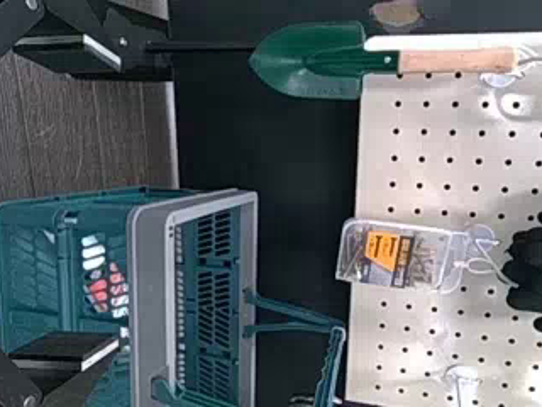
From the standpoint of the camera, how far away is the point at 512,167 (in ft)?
1.262

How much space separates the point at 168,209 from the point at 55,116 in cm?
17.9

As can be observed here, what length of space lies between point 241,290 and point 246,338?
0.059 meters

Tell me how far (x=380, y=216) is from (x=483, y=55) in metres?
0.204

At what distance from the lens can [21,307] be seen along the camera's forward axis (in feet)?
1.023

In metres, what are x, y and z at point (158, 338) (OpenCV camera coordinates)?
(-0.081, 0.098, 0.271)

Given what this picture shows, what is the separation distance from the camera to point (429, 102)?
1.302ft

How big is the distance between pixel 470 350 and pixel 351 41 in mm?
383

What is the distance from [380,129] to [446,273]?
0.175 m

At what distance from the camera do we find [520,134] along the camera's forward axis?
377 mm

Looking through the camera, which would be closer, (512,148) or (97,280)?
(97,280)

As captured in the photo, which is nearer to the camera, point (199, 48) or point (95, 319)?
point (95, 319)

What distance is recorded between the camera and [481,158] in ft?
1.285

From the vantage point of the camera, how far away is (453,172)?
402mm

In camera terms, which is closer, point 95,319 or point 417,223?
point 95,319

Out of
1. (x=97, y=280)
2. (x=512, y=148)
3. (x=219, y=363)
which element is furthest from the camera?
(x=219, y=363)

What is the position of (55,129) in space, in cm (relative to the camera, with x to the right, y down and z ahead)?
(-20.5, -7.0, 36.1)

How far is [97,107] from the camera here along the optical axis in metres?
0.413

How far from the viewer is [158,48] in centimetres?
47.0

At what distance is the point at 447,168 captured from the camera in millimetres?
403

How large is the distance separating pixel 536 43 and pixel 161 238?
40.3cm

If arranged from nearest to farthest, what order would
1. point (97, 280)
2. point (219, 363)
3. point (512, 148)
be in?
point (97, 280)
point (512, 148)
point (219, 363)

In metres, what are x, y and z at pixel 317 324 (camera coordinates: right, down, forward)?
(0.057, 0.147, 0.443)
